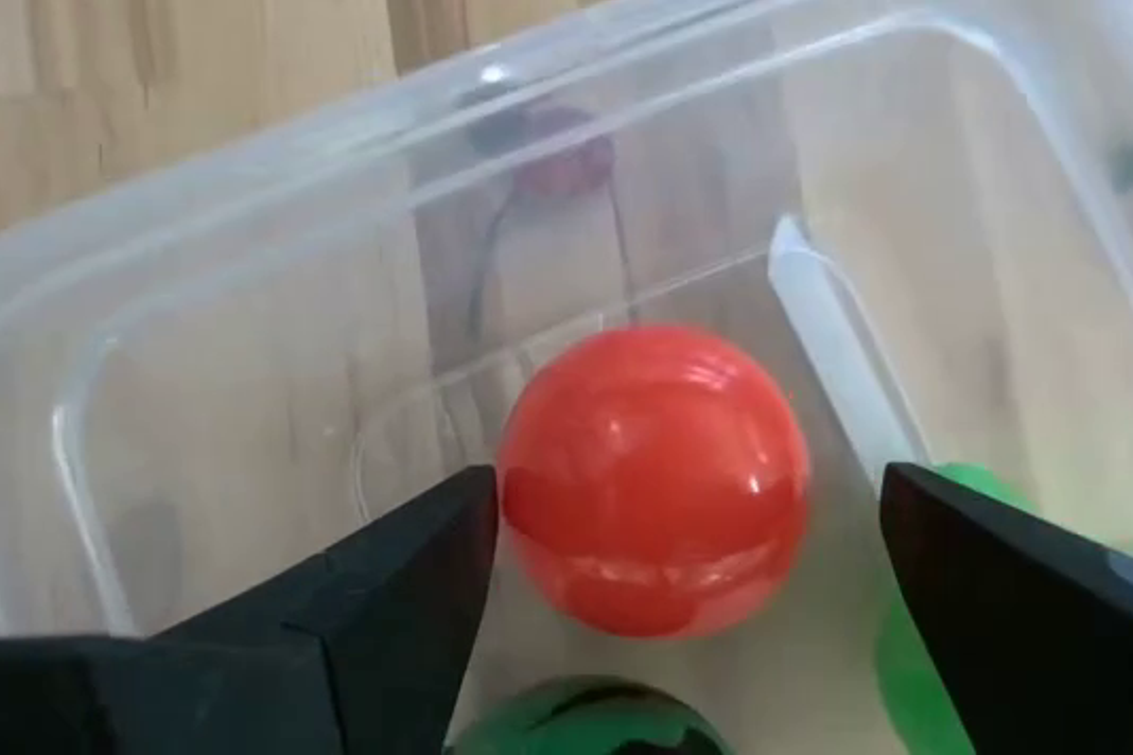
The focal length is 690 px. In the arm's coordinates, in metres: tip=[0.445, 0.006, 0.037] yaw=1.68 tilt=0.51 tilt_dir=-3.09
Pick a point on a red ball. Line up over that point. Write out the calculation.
Red ball: pixel (654, 478)
Spot straight below the gripper: (694, 493)
Gap right in the image ~ -0.007 m
Gap up in the image ~ 0.003 m
Image right, in the arm's axes = (cos(yaw), sin(yaw)) = (cos(1.68), sin(1.68)) = (-0.109, 0.994)
Image up, in the arm's axes = (-sin(yaw), cos(yaw)) = (-0.994, -0.109)
Move = gap right * image right + gap up * image up = -0.007 * (-0.109, 0.994) + 0.003 * (-0.994, -0.109) = (-0.002, -0.007) m
Target = tip + move = (0.445, 0.006) + (-0.002, -0.007) = (0.443, -0.001) m
Distance to move = sqrt((-0.002)**2 + (-0.007)**2) = 0.007 m
Lined up already (within 0.02 m)? 0.007 < 0.02, so yes
